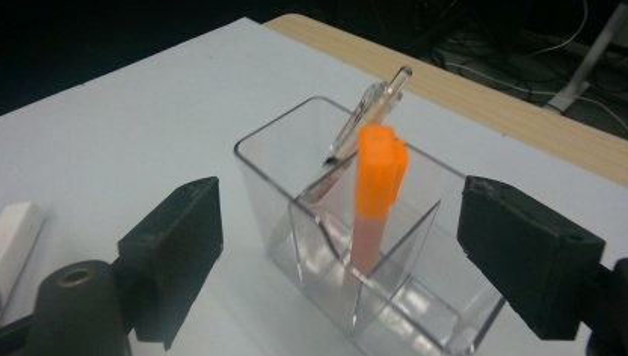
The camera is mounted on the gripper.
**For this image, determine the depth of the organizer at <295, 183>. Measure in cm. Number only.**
20.3

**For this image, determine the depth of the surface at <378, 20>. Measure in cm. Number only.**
131.4

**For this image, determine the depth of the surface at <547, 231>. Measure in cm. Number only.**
6.8

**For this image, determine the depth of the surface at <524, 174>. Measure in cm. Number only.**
27.2

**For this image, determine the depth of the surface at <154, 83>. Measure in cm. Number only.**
38.3

